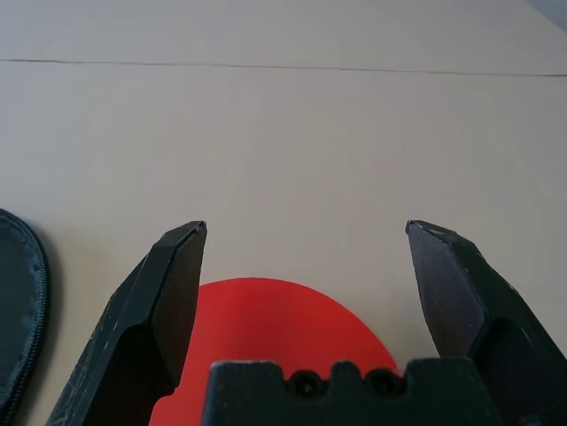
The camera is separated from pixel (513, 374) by 7.1 cm.
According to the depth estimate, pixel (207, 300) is 16.1 cm from the camera.
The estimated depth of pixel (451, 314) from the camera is 9.0 cm.
